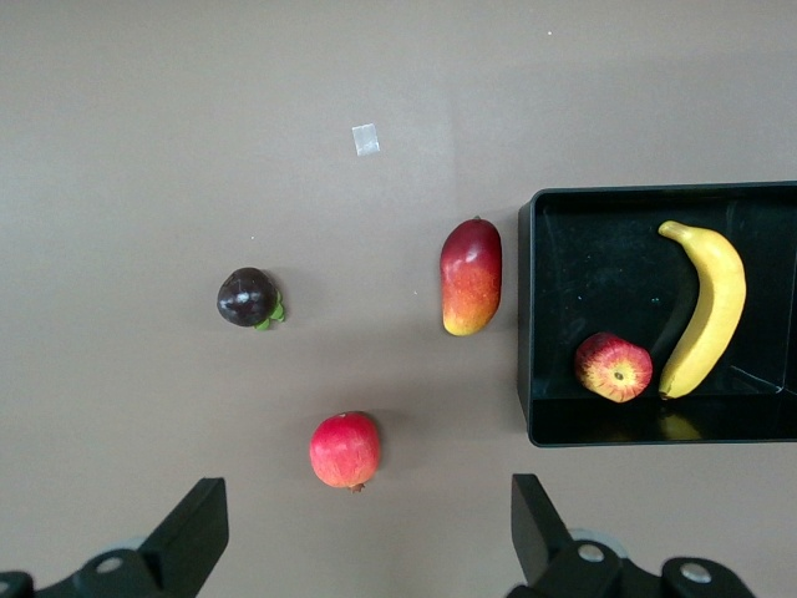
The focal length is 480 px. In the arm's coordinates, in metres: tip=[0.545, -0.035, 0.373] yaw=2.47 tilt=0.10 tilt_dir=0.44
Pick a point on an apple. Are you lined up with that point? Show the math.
Apple: pixel (613, 368)
Where the gripper would land: (408, 300)
Offset right in the picture ≈ 0.206 m
Offset up in the picture ≈ -0.062 m
Picture right, in the arm's axes = (cos(yaw), sin(yaw)) = (cos(2.47), sin(2.47)) = (-0.783, 0.622)
Picture up, in the arm's axes = (-sin(yaw), cos(yaw)) = (-0.622, -0.783)
Move = offset right · picture right + offset up · picture up = 0.206 · (-0.783, 0.622) + (-0.062) · (-0.622, -0.783) = (-0.123, 0.177) m
New position = tip + move = (0.545, -0.035) + (-0.123, 0.177) = (0.422, 0.142) m
Distance to move = √((-0.123)² + 0.177²) = 0.216 m
Lined up (within 0.02 m)? 0.216 ≥ 0.02, so no
